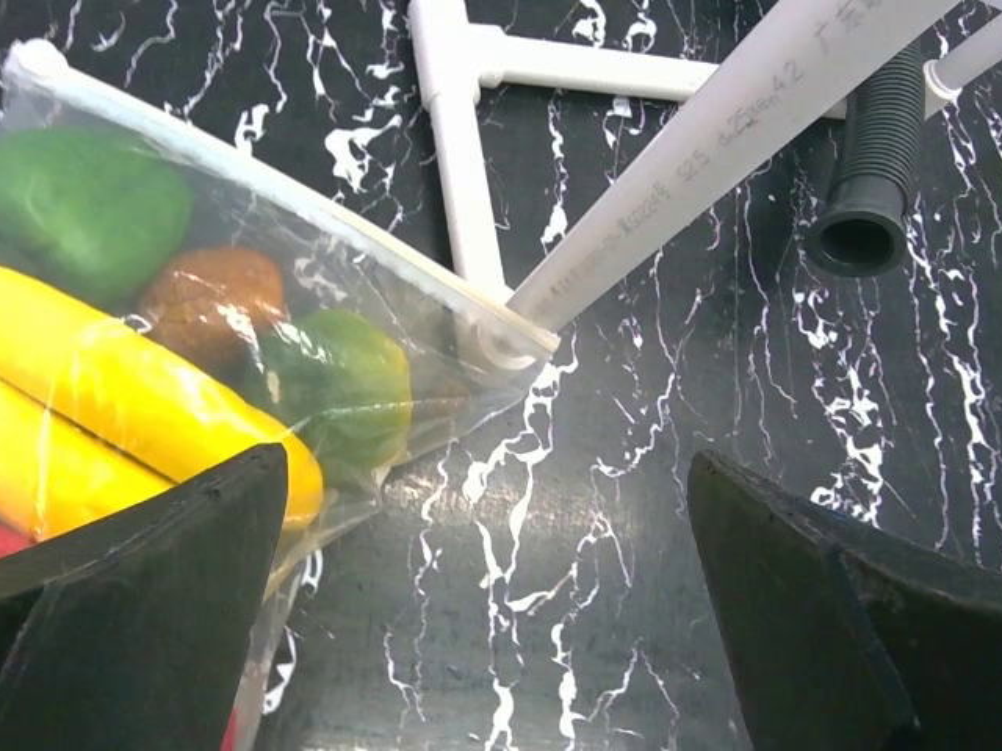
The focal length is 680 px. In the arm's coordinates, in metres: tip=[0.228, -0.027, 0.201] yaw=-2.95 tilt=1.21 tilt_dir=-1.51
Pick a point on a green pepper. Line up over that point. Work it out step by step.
Green pepper: at (61, 204)
Going straight down, the gripper lands at: (364, 535)
Error right in the image ~ -0.127 m
Error up in the image ~ 0.107 m
Image right, in the arm's axes = (cos(yaw), sin(yaw)) = (cos(-2.95), sin(-2.95)) = (-0.982, -0.190)
Image up, in the arm's axes = (-sin(yaw), cos(yaw)) = (0.190, -0.982)
Move = error right * image right + error up * image up = -0.127 * (-0.982, -0.190) + 0.107 * (0.190, -0.982) = (0.145, -0.081) m
Target = tip + move = (0.228, -0.027) + (0.145, -0.081) = (0.373, -0.108) m
Length of the move = sqrt(0.145**2 + (-0.081)**2) = 0.166 m
Lined up already (within 0.02 m)? 0.166 >= 0.02, so no
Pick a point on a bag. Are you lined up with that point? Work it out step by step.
Bag: at (127, 312)
Going straight down, the gripper lands at: (364, 535)
Error right in the image ~ -0.098 m
Error up in the image ~ 0.066 m
Image right, in the arm's axes = (cos(yaw), sin(yaw)) = (cos(-2.95), sin(-2.95)) = (-0.982, -0.190)
Image up, in the arm's axes = (-sin(yaw), cos(yaw)) = (0.190, -0.982)
Move = error right * image right + error up * image up = -0.098 * (-0.982, -0.190) + 0.066 * (0.190, -0.982) = (0.109, -0.046) m
Target = tip + move = (0.228, -0.027) + (0.109, -0.046) = (0.337, -0.073) m
Length of the move = sqrt(0.109**2 + (-0.046)**2) = 0.118 m
Lined up (within 0.02 m)? 0.118 >= 0.02, so no
